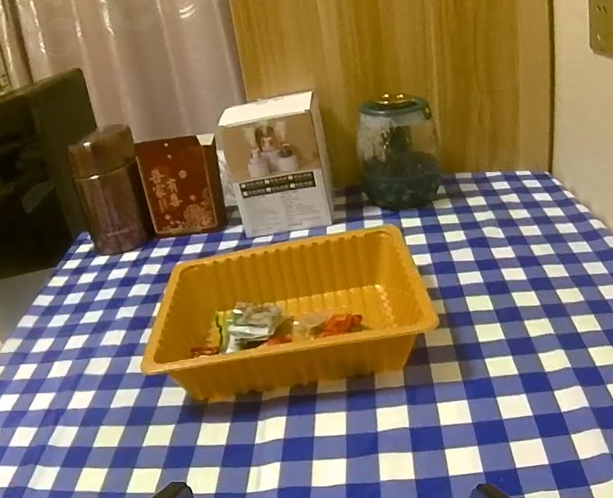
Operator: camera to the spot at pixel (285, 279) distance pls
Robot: ~65.7 centimetres
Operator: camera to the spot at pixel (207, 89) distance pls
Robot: ~171.7 centimetres
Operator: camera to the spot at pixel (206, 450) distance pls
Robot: ~46.2 centimetres
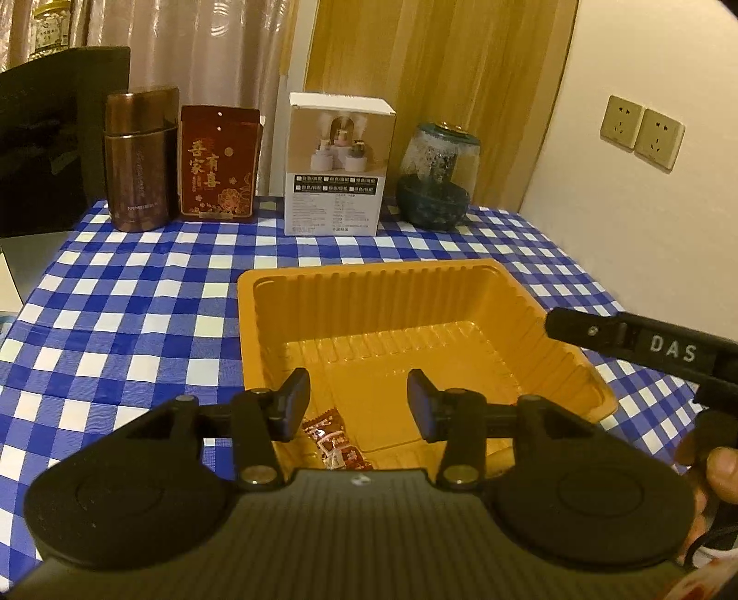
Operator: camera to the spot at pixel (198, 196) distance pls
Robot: ~42.9 centimetres
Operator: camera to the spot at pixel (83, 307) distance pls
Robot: ~27.8 centimetres
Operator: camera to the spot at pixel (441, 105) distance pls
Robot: ~53.4 centimetres
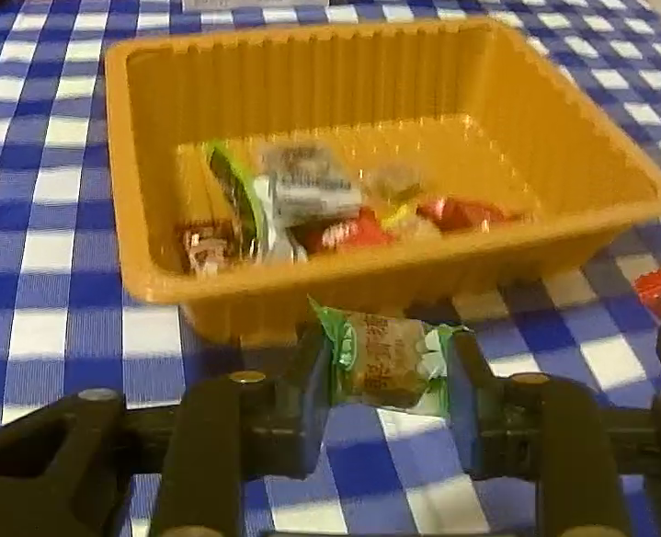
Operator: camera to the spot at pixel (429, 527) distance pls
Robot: ~26.1 centimetres
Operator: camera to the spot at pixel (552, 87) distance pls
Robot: ~39.9 centimetres
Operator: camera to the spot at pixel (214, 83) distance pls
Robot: ~41.0 centimetres
